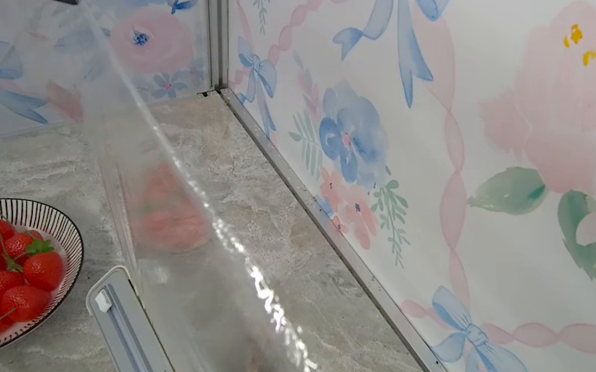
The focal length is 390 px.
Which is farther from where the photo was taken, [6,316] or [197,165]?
[197,165]

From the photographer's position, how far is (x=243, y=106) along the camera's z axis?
0.837 meters

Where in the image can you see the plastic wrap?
(211, 272)

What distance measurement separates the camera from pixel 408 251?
52.5cm

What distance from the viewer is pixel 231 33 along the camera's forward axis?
0.801m

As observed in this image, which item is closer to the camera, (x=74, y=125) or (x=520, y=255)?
(x=520, y=255)

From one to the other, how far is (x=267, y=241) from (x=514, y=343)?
364mm

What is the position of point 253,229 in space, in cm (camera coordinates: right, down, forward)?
(-6.2, 6.4, 62.1)

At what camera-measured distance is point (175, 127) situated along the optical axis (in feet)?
2.457

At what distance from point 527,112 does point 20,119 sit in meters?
0.784

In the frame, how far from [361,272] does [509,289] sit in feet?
0.800

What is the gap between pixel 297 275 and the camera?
574mm

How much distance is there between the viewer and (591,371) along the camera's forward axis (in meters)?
0.336

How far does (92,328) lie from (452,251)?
43.8cm

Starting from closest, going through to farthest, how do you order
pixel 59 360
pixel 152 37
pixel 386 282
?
pixel 59 360 < pixel 386 282 < pixel 152 37

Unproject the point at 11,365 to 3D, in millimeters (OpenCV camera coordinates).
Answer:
(-302, 183, 469)

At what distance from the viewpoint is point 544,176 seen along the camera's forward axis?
0.334 metres

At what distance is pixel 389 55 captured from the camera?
0.464 metres
